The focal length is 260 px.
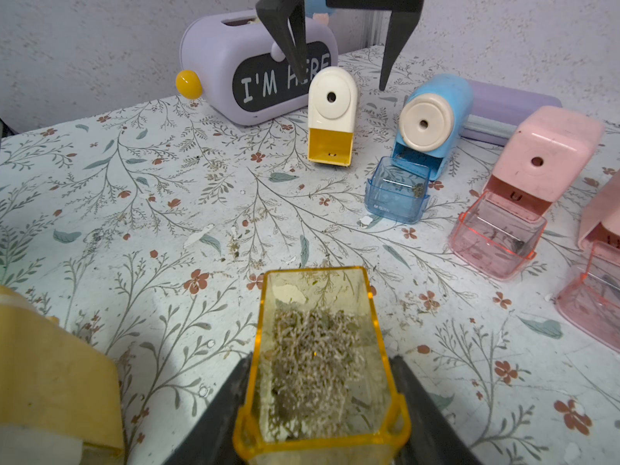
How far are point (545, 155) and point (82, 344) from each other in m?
0.33

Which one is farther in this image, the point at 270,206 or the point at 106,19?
the point at 106,19

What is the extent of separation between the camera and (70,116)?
43.2cm

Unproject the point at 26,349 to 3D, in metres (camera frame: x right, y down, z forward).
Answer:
(-0.111, 0.043, 0.108)

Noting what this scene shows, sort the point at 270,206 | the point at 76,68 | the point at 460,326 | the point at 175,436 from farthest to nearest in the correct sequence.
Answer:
the point at 76,68, the point at 270,206, the point at 460,326, the point at 175,436

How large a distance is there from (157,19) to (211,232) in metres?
0.40

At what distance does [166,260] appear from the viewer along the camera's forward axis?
222mm

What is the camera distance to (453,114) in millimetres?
225

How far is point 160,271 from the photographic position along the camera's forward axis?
0.21 m

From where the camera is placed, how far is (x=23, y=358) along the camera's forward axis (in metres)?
0.10

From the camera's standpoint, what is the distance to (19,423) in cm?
9.1

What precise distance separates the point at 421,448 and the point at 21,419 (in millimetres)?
128

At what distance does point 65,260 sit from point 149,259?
0.07 metres

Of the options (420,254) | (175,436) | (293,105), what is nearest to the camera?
(175,436)

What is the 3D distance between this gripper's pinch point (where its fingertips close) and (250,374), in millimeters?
28

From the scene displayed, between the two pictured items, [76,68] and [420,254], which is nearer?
[420,254]

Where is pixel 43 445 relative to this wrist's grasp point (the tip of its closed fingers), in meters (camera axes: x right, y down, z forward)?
(-0.098, 0.020, 0.000)

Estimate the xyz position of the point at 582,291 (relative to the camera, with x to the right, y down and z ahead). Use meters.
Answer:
(0.207, 0.042, 0.188)

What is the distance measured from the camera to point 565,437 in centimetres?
13.8

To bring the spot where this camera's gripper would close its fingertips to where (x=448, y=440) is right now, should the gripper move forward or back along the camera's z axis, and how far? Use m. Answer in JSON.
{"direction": "back", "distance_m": 0.034}

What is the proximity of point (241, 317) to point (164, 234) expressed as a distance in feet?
0.36

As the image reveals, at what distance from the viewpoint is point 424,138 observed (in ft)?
0.80

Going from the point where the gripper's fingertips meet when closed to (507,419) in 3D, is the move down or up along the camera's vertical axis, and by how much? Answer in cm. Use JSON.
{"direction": "down", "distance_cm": 5.0}

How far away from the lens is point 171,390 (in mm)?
160

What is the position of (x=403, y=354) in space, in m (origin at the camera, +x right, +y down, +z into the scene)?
(0.062, 0.074, 0.168)

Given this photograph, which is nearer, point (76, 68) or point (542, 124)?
point (542, 124)

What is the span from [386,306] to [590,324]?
14.1 cm
